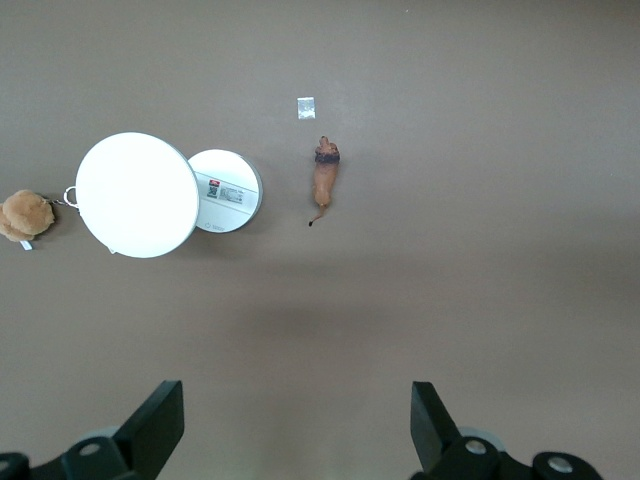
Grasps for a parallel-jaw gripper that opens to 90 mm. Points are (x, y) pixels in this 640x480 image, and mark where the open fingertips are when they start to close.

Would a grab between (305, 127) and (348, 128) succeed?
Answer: No

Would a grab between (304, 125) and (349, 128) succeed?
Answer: No

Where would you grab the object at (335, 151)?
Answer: [[307, 172], [344, 173]]

